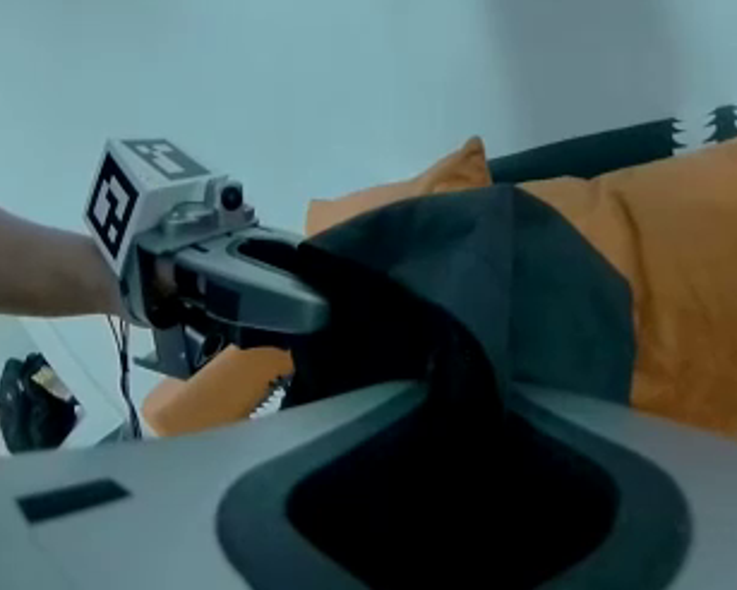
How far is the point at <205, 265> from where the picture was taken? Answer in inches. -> Approx. 9.2in
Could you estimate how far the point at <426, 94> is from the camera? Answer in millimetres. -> Approx. 529mm
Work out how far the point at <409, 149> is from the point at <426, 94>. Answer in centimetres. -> Approx. 11.9cm
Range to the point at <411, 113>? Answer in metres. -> Approx. 0.576m
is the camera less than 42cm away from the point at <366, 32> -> Nope
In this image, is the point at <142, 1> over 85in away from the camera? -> Nope
